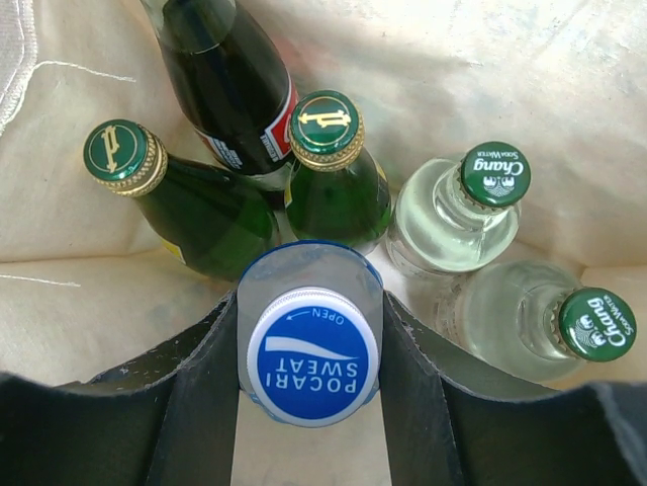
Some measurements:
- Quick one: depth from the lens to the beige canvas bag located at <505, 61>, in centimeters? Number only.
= 16.7
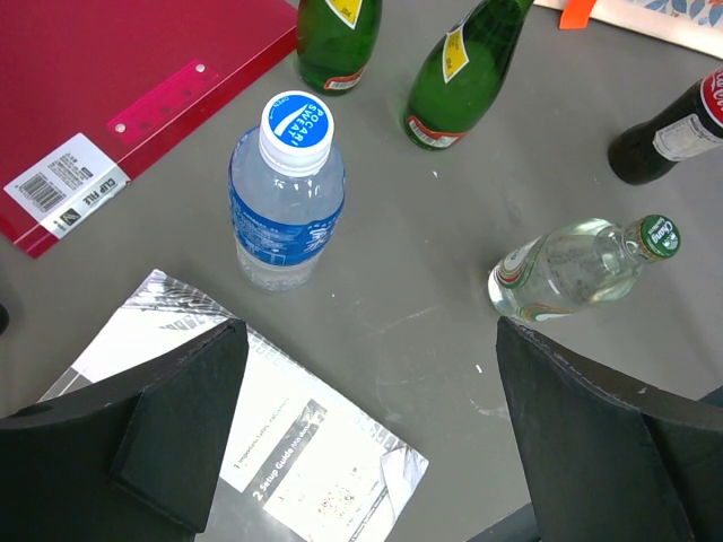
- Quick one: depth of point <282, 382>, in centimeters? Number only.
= 33.5
